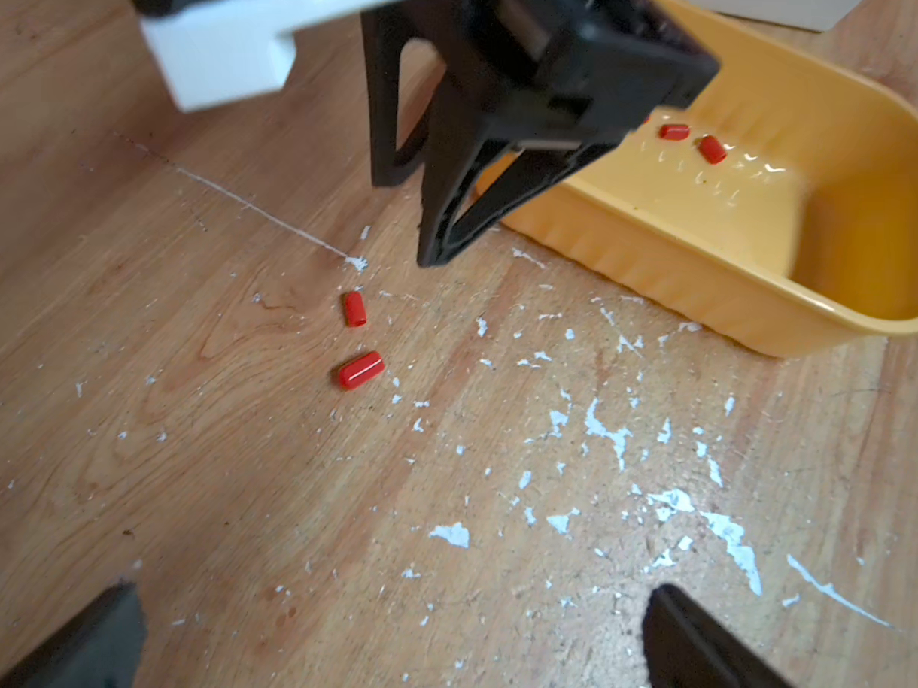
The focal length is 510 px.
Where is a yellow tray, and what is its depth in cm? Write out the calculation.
Location: (796, 243)
Edges: (699, 321), (826, 63)
Size in the image = √((826 - 699)² + (321 - 63)²) = 288 px
True size ≈ 16.9 cm
Distance from the camera = focal length × true size / size in the image = 510 × 16.9 / 288 = 29.9 cm
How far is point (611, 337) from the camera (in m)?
0.282
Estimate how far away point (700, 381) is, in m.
0.277
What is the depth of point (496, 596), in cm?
22.5
